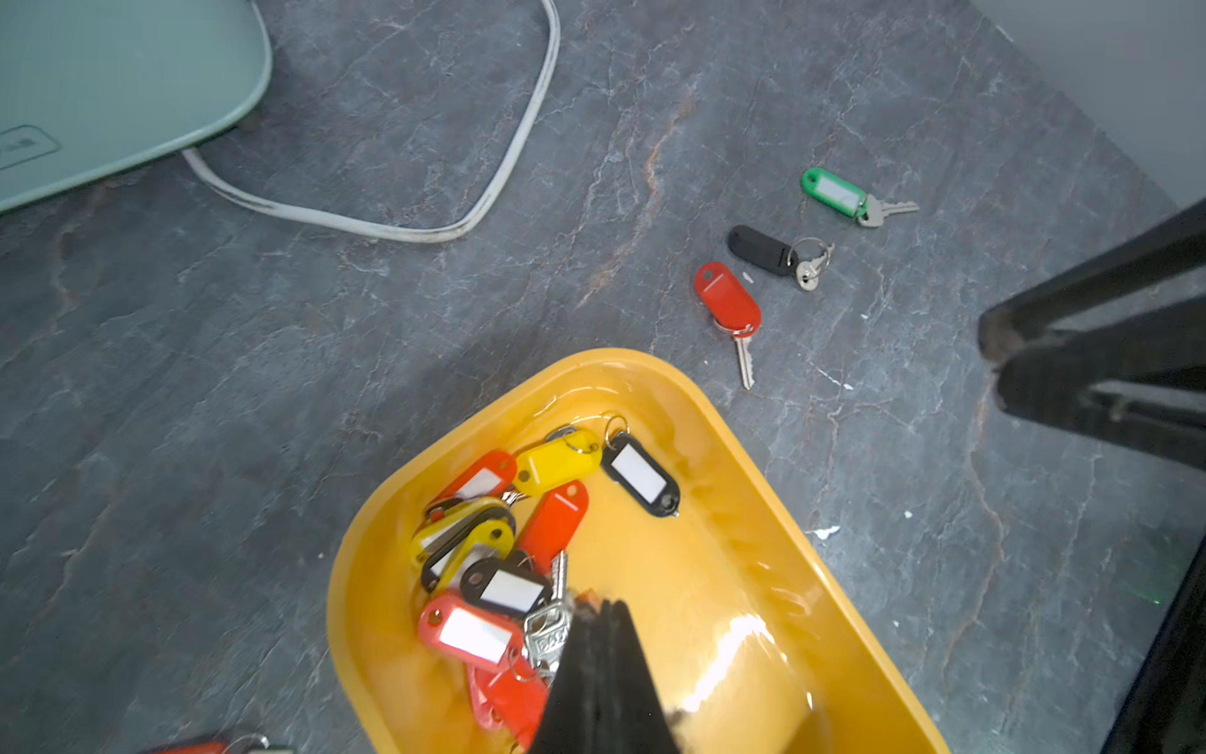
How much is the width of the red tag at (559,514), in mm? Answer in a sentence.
The real-world width of the red tag at (559,514) is close to 23 mm.
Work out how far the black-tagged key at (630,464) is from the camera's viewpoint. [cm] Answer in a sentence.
The black-tagged key at (630,464) has a depth from the camera of 22.5 cm.
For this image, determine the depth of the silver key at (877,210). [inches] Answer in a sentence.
In this image, the depth of the silver key at (877,210) is roughly 11.6 in.
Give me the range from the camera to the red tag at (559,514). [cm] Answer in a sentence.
In camera coordinates, the red tag at (559,514) has a depth of 21.5 cm.
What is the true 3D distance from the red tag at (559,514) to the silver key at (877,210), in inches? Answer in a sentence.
The segment joining the red tag at (559,514) and the silver key at (877,210) has a length of 11.4 in.
